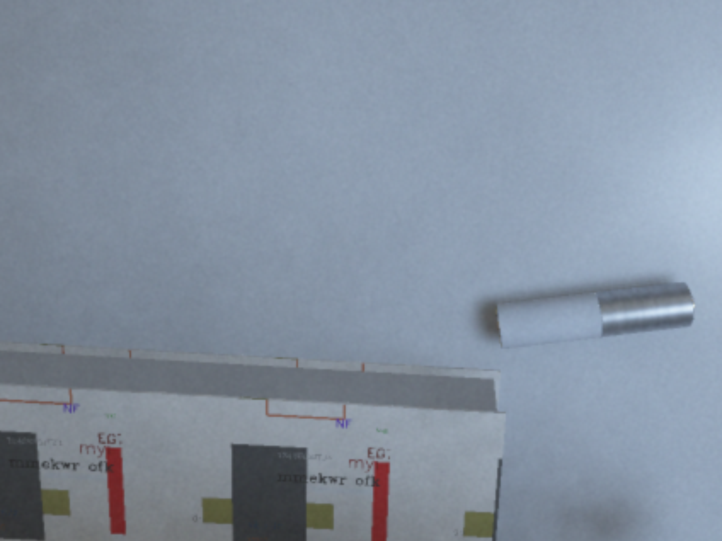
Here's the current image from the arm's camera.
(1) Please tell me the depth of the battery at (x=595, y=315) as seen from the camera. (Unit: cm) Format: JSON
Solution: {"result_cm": 14}
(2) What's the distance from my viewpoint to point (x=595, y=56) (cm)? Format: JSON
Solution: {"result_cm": 14}
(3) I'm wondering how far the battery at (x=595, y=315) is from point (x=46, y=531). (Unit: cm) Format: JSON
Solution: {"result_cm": 13}
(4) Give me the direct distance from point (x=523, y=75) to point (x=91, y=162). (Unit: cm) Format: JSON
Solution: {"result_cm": 10}
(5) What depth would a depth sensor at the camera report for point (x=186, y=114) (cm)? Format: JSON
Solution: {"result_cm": 16}
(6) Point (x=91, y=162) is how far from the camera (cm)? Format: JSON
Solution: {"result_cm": 17}
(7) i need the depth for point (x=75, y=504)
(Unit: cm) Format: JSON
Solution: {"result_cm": 15}
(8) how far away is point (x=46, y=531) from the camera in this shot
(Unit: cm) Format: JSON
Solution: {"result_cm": 16}
